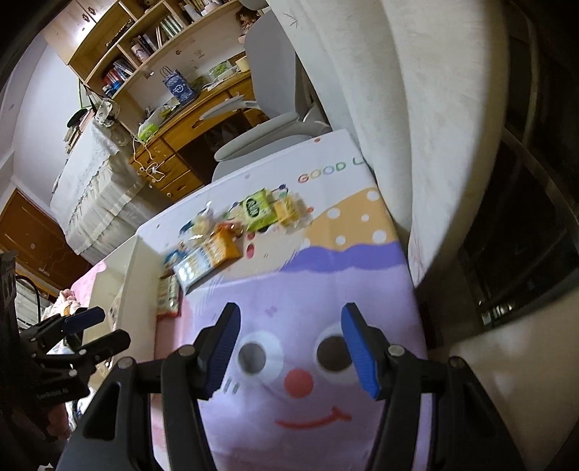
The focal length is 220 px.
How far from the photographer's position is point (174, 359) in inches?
2.68

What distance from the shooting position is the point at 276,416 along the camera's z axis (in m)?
0.193

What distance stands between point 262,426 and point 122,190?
1.607 meters

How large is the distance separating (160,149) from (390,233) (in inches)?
54.13

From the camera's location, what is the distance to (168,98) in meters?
1.221

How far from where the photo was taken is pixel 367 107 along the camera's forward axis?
0.496 feet

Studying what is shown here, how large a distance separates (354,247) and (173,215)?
45.0 centimetres

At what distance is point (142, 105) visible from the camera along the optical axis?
1.203m

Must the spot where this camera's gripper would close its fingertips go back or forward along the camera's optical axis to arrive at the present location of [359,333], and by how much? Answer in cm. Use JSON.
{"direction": "back", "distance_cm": 3.8}

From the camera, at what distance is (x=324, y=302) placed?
0.780 feet

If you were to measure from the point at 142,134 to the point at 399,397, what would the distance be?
1.561 m

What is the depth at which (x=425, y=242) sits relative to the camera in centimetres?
13.8

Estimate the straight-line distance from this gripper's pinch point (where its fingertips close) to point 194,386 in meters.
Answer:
0.077

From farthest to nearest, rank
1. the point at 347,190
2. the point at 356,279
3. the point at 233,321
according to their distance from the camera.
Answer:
the point at 347,190, the point at 356,279, the point at 233,321

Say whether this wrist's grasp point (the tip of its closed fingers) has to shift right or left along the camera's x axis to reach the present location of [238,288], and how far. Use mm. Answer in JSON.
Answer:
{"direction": "left", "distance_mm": 73}

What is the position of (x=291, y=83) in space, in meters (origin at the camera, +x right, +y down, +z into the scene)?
(0.004, -0.462, 0.492)

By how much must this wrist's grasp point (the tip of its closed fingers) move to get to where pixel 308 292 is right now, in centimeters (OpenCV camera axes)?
(2.0, 1.2, 12.2)

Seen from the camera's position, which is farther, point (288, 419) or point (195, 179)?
point (195, 179)

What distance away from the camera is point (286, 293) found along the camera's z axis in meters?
0.263

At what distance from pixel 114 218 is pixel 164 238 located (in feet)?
4.670

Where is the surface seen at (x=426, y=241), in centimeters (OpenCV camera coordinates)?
(9.6, -0.5, 13.5)

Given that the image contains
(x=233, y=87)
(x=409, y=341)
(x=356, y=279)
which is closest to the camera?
(x=409, y=341)

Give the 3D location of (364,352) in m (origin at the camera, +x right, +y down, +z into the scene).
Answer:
(0.030, 0.042, 0.080)

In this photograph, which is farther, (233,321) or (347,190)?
(347,190)

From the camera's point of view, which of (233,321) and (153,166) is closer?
(233,321)

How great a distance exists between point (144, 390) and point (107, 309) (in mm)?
552

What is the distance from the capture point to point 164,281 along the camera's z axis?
35.9 cm
